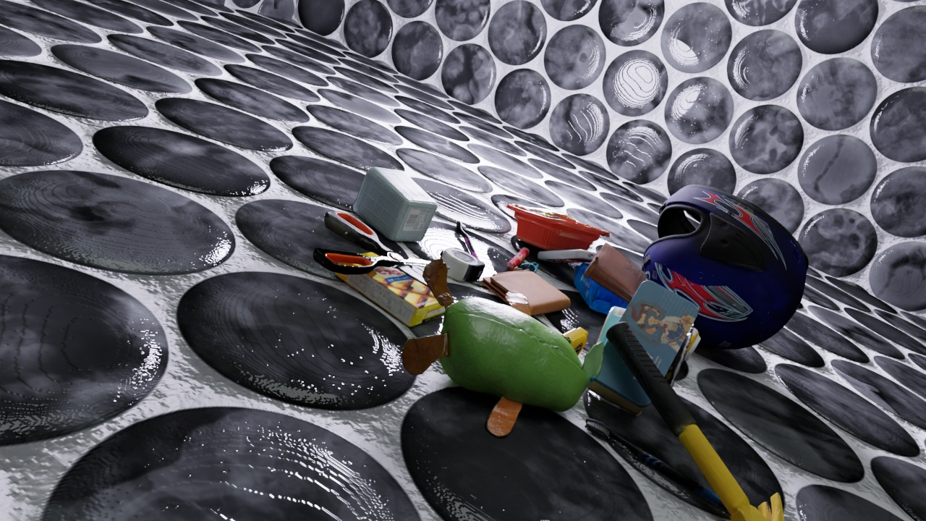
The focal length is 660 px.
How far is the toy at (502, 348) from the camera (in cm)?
77.9
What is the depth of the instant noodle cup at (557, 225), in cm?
137.3
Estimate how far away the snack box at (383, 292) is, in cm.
90.1
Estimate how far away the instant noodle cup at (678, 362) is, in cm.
97.9
